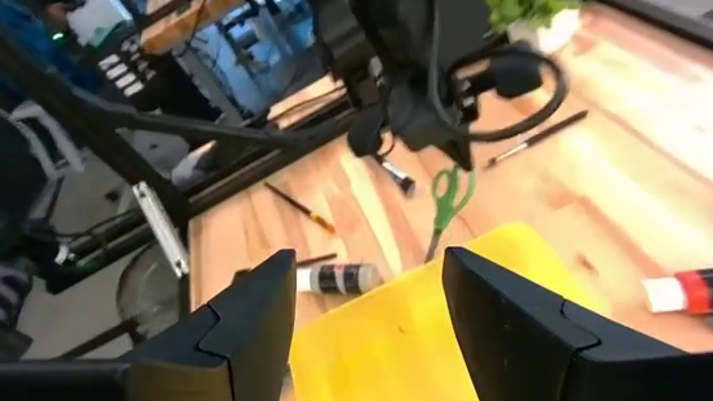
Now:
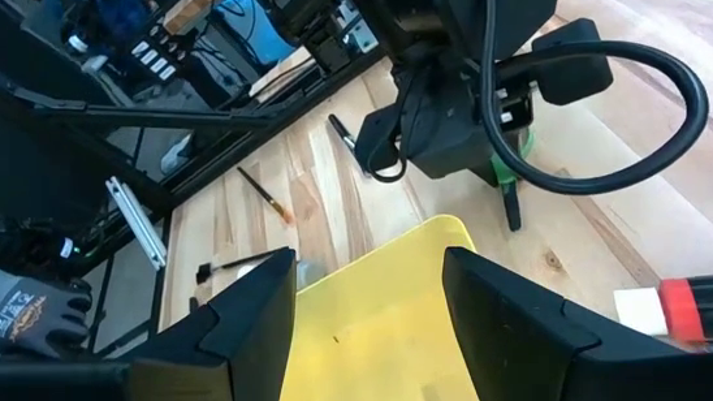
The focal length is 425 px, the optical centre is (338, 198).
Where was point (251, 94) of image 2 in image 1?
[270, 117]
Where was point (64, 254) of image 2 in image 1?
[59, 260]
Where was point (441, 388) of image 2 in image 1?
hidden
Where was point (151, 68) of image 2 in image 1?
[116, 82]
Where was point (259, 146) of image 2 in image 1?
[286, 165]
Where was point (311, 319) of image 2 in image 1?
[385, 310]
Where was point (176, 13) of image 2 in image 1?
[155, 32]
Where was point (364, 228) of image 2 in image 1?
[413, 240]
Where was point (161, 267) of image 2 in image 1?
[185, 272]
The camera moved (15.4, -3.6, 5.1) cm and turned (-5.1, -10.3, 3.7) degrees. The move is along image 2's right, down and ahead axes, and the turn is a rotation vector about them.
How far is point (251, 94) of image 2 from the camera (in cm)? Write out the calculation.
In image 1: (270, 117)
Lens distortion: small
Corrected for the turn = (270, 117) rotated by (5.1, 10.3, -3.7) degrees = (340, 81)
Disparity in x = 340 - 251 = 89 px
Pixels from centre = 340 - 338 = 2 px
Depth = (focal length * move right - pixels from centre * move ahead) / disparity = (425 * 15.4 - 2 * 5.1) / 89 = (6545 - 10.2) / 89 = 6534.8 / 89 = 73.4 cm
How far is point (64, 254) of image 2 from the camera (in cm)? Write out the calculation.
In image 1: (59, 260)
Lens distortion: small
Corrected for the turn = (59, 260) rotated by (5.1, 10.3, -3.7) degrees = (163, 232)
Disparity in x = 163 - 64 = 99 px
Pixels from centre = 163 - 338 = -175 px
Depth = (focal length * move right - pixels from centre * move ahead) / disparity = (425 * 15.4 - (-175) * 5.1) / 99 = (6545 - (-892.5)) / 99 = 7437.5 / 99 = 75.1 cm
